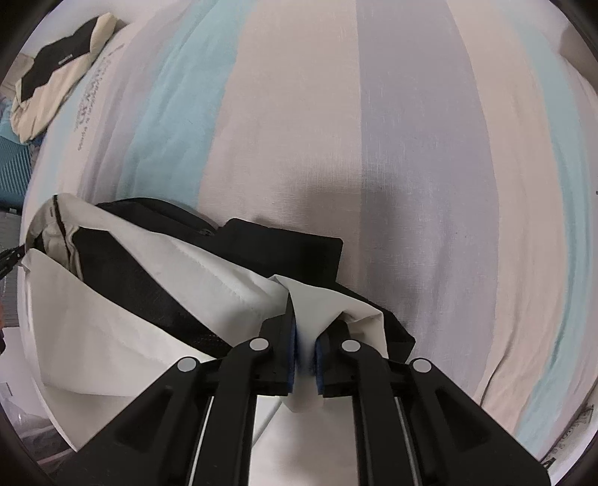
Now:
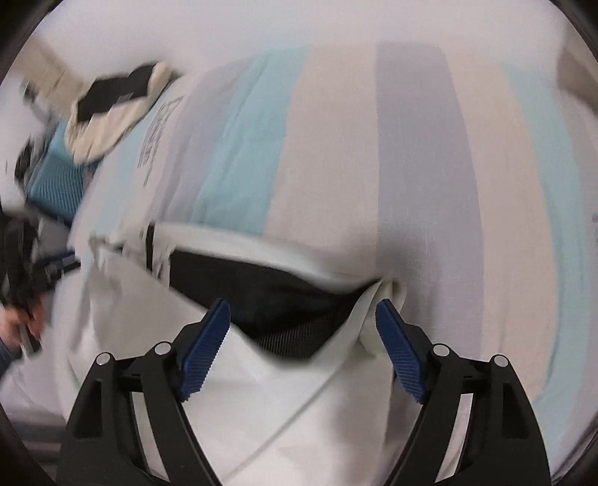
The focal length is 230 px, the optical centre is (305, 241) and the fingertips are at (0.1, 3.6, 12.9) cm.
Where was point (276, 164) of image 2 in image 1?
[222, 95]
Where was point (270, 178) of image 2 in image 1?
[212, 113]
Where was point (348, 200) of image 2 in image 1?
[317, 132]
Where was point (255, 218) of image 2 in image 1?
[191, 165]
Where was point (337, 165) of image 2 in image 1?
[302, 88]
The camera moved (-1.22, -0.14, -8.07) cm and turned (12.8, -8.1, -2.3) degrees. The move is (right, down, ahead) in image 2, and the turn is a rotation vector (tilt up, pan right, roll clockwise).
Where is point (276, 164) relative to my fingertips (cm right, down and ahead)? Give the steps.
In image 1: (222, 95)
Lens distortion: too large to triangulate
Estimated depth ~ 32.2 cm
Right of the camera ~ -4.2 cm
Down from the camera ~ -11.3 cm
From the fingertips = (right, down, depth) - fingertips = (-4.2, -11.3, 32.2) - (0.1, 3.6, 12.9) = (-4.3, -14.9, 19.3) cm
Would closing now pinch that exact spot? no
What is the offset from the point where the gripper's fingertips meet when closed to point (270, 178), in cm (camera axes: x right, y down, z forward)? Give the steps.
In image 1: (212, 113)
Lens distortion: too large to triangulate
Estimated depth ~ 31.8 cm
Right of the camera ~ -5.0 cm
Down from the camera ~ -9.0 cm
From the fingertips = (right, down, depth) - fingertips = (-5.0, -9.0, 31.8) - (0.1, 3.6, 12.9) = (-5.1, -12.6, 18.9) cm
Would closing now pinch that exact spot? no
